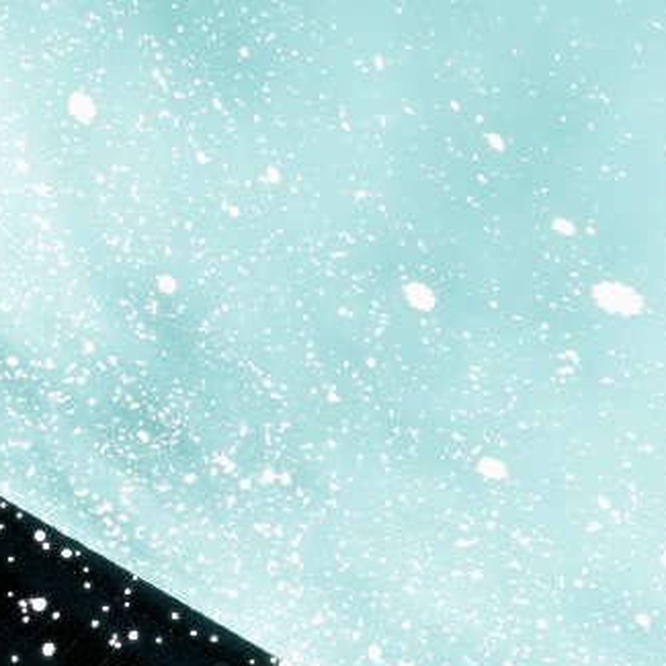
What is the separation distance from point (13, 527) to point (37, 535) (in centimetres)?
1861

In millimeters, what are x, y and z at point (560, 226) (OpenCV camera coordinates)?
(1542, -674, 4539)

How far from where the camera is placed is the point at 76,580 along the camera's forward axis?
24.0 metres

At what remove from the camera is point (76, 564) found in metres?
24.4

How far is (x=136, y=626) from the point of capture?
22302mm

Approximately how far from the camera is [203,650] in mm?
21188

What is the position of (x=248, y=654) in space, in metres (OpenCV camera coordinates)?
(-2.81, 10.89, 20.85)

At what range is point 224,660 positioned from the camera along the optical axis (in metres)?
20.8

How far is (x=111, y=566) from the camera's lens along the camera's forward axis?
79.4ft

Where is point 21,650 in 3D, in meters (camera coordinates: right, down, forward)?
(-10.90, 11.27, 21.92)

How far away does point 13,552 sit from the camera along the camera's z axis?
25214 mm

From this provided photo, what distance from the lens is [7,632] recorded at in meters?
22.6

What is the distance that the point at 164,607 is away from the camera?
888 inches
